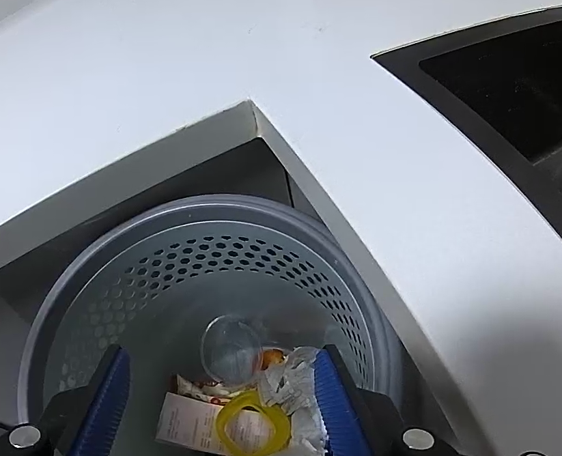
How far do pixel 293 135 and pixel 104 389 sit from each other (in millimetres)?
194

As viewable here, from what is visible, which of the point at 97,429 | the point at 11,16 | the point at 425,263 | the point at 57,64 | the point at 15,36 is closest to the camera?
the point at 97,429

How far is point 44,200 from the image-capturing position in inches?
10.06

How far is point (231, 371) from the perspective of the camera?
1.578ft

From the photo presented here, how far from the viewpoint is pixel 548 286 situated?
17.2 centimetres

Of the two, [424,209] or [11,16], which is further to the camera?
[11,16]

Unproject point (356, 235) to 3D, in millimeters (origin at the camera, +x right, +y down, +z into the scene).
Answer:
(37, 3, 206)

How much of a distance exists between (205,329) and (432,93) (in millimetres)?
326

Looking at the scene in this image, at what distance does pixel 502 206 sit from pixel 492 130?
0.060 metres

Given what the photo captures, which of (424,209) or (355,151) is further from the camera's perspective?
(355,151)

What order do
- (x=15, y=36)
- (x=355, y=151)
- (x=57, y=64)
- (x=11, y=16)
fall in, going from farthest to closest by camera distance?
1. (x=11, y=16)
2. (x=15, y=36)
3. (x=57, y=64)
4. (x=355, y=151)

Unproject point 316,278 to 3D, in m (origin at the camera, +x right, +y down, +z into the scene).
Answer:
(0.027, 0.038, 0.319)

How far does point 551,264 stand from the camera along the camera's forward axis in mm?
178

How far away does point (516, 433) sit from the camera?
0.138 m

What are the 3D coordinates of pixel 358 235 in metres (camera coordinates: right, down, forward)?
(0.038, 0.004, 0.205)

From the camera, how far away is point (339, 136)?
0.802 ft

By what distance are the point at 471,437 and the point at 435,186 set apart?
12.7 centimetres

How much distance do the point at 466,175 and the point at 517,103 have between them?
9.03 inches

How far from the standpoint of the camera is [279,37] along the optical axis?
0.323 meters

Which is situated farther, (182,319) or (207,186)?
(182,319)

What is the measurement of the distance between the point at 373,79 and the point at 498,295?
169mm

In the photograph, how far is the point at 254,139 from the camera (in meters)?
0.320

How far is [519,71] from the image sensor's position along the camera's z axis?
0.336 metres
